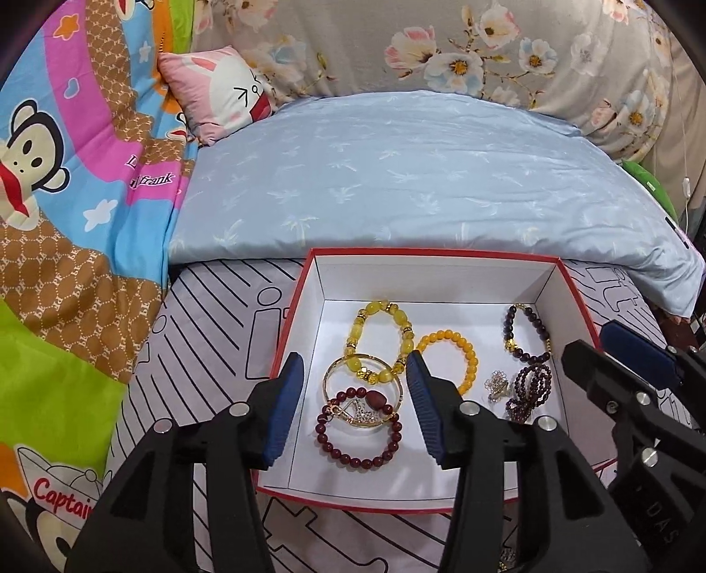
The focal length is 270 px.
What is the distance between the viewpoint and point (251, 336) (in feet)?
0.789

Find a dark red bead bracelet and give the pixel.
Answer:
[360, 461]

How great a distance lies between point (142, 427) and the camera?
17.0 centimetres

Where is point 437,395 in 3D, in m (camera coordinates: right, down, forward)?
(0.029, 0.038, 0.085)

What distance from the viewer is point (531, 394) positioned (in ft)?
0.559

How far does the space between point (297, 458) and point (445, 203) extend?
12.28 inches

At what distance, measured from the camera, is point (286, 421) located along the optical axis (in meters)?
0.086

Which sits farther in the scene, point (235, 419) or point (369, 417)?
point (369, 417)

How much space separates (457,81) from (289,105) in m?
0.608

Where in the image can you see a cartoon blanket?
[66, 199]

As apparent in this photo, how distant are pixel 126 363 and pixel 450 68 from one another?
3.793 feet

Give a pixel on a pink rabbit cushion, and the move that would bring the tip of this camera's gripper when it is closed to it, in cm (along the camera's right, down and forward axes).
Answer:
(221,93), offset (-37.0, -57.8, 42.2)

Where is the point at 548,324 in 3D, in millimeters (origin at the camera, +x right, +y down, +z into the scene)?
(189, 37, 211)

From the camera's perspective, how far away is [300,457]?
0.165m

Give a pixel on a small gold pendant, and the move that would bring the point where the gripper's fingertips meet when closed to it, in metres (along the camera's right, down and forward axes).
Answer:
(360, 412), offset (0.005, 0.059, 0.056)

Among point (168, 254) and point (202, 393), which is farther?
point (168, 254)

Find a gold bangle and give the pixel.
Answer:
[336,368]

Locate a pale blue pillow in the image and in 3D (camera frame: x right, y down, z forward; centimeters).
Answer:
(419,176), at (9.6, -15.9, 36.3)

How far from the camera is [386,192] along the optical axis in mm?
333

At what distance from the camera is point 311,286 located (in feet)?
0.725

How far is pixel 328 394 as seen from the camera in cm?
19.9

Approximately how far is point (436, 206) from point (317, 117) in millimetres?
546

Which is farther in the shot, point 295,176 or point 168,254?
point 295,176
